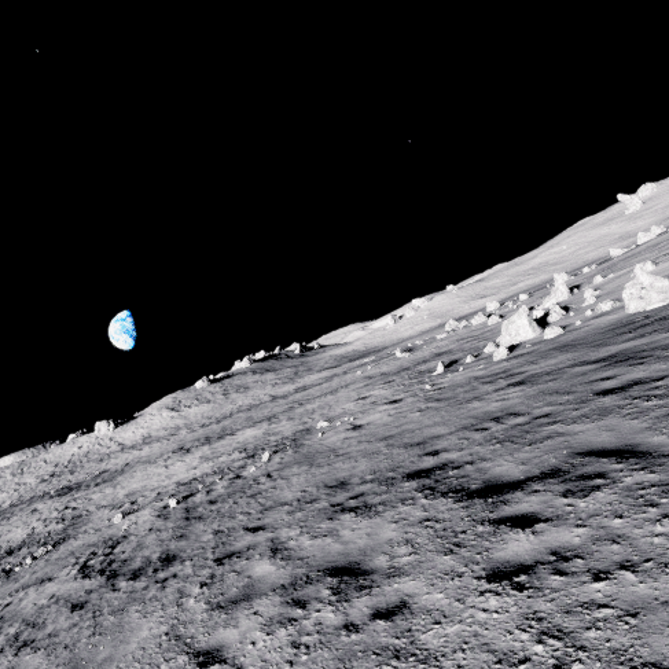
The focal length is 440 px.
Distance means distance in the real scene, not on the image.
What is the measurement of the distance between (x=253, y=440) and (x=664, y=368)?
67.9 ft

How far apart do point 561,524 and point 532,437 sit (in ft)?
10.6

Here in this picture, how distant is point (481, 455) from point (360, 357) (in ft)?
200

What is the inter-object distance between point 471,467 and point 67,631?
804cm

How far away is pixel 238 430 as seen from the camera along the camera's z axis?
3423 centimetres

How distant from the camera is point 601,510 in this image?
504 cm

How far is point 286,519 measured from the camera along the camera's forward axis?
914cm

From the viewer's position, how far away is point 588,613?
3.67 m

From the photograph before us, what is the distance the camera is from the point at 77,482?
45.7 meters

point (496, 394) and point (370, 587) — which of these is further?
point (496, 394)

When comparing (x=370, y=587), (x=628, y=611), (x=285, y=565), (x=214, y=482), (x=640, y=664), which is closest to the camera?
(x=640, y=664)

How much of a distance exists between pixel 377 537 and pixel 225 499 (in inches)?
323

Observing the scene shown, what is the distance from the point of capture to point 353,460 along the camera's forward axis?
1171 cm

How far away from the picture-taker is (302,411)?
97.7ft

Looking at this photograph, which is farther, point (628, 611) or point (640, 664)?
point (628, 611)

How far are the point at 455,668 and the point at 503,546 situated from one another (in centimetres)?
177

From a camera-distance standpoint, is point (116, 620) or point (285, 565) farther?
point (116, 620)

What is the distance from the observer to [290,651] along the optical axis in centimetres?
470

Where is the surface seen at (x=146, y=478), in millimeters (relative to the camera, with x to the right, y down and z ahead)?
(-12602, 9720, 28775)

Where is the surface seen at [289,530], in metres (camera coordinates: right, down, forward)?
(-0.89, 3.82, 8.42)

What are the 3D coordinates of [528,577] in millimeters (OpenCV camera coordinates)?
(1902, 2416, 4396)

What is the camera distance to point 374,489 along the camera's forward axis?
8792 millimetres

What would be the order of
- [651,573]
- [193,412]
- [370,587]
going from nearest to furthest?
[651,573] < [370,587] < [193,412]
